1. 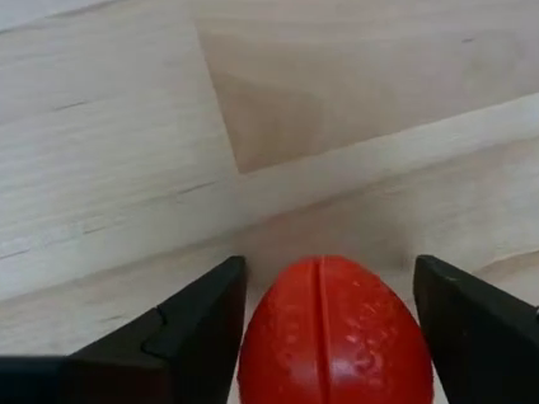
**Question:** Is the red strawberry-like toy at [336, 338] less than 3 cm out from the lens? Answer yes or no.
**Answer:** No

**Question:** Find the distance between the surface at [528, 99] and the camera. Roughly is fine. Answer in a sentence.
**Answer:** As far as I can tell, the surface at [528, 99] is 10 cm from the camera.

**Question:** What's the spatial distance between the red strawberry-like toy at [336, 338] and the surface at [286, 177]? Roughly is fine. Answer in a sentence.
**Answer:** Measured in 3D, the distance from the red strawberry-like toy at [336, 338] to the surface at [286, 177] is 4 cm.

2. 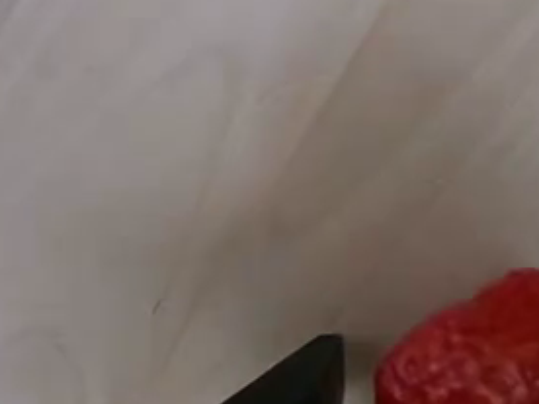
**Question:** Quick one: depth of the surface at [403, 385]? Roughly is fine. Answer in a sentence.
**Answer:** In camera coordinates, the surface at [403, 385] has a depth of 9 cm.

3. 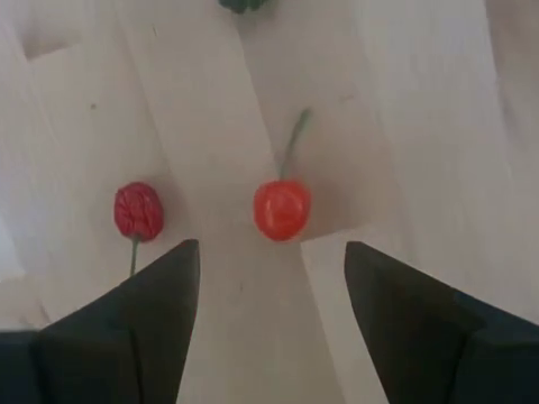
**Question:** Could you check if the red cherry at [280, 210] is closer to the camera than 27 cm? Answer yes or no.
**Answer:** Yes

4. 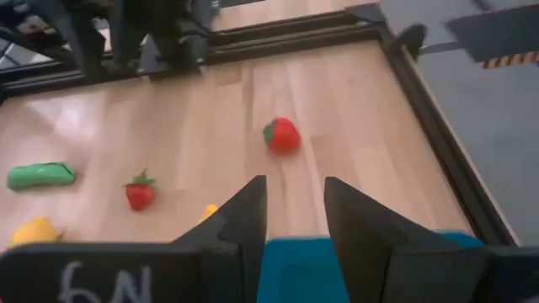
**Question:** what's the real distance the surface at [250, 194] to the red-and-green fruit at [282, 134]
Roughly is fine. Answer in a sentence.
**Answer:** The surface at [250, 194] and the red-and-green fruit at [282, 134] are 26 cm apart.

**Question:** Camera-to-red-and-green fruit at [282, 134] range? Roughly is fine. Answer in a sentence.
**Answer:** As far as I can tell, the red-and-green fruit at [282, 134] is 34 cm from the camera.

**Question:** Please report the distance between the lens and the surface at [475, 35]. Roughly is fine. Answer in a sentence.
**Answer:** Seen from the camera, the surface at [475, 35] lies at a depth of 160 cm.

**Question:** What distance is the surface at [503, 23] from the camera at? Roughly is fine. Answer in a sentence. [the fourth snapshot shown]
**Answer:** From the lens, the surface at [503, 23] is about 162 cm away.

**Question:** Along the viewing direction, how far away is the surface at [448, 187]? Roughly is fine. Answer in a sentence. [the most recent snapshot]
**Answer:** From where the picture was taken, the surface at [448, 187] is about 31 cm away.

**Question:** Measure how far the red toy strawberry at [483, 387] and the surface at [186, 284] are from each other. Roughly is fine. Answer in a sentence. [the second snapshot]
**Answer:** The red toy strawberry at [483, 387] and the surface at [186, 284] sit about 5 cm from each other.

